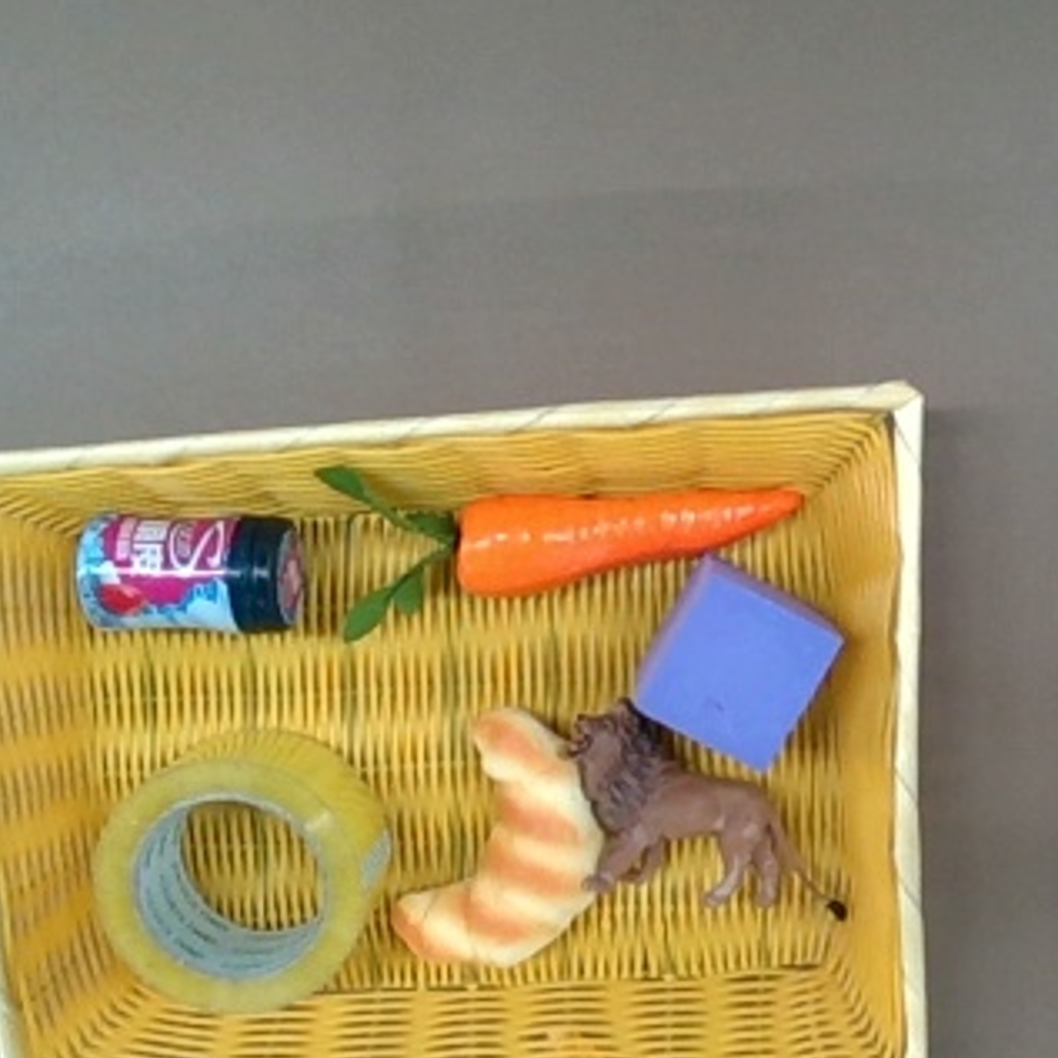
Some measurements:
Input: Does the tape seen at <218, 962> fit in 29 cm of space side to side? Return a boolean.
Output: true
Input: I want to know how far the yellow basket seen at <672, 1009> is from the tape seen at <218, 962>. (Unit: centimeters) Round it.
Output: 20 cm
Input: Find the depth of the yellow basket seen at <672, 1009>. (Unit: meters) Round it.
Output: 0.57 m
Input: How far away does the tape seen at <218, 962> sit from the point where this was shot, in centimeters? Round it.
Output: 55 cm
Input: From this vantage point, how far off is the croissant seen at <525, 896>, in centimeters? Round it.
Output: 54 cm
